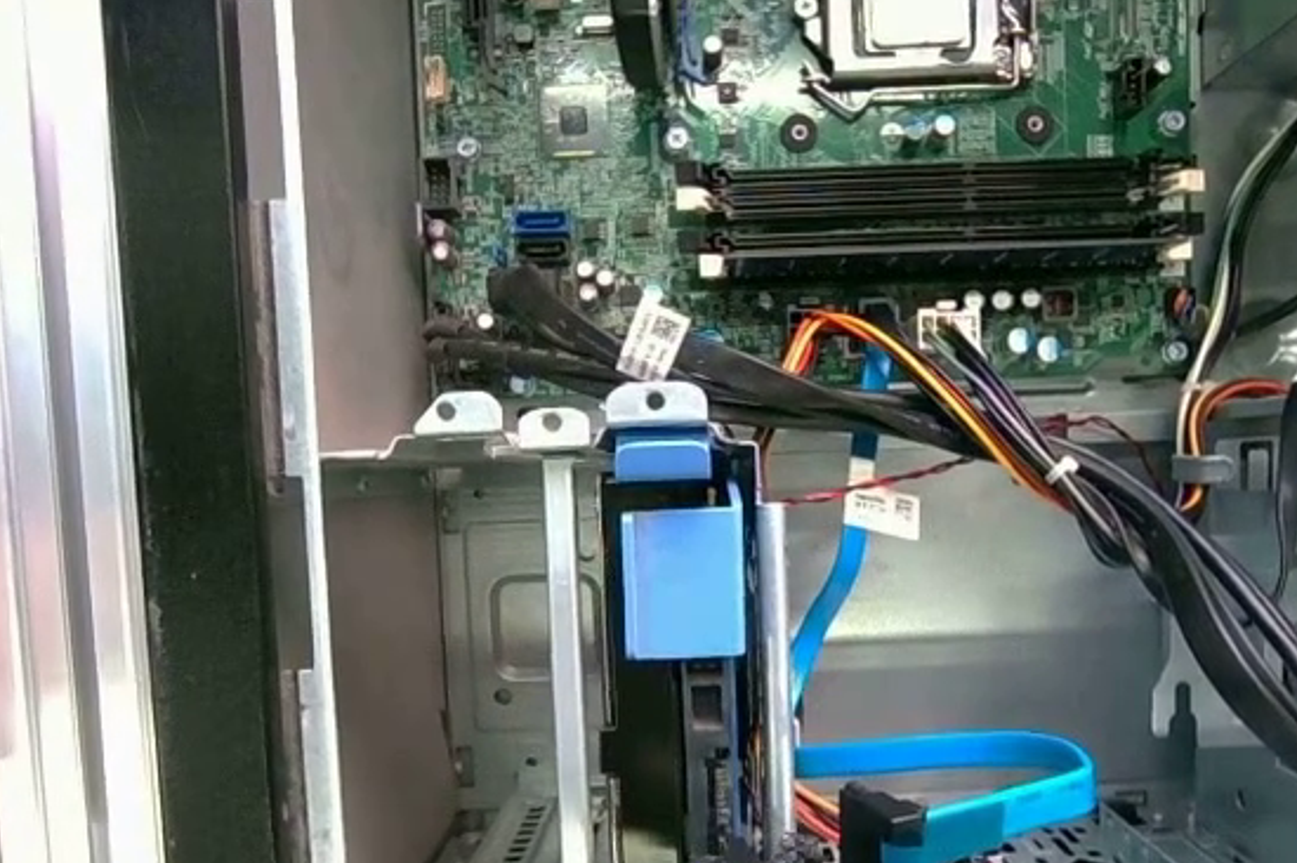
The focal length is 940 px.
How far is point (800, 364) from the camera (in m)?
0.26
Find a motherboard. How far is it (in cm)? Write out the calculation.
Location: (762, 137)
Endpoints: (425, 168), (1196, 168)
Span in the image = 1196 − 425 = 771 px
Physical span ≈ 23.6 cm
Distance from the camera = focal length × physical span / span in the image = 940 × 23.6 / 771 = 28.8 cm
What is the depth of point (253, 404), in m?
0.15
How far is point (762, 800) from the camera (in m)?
0.18
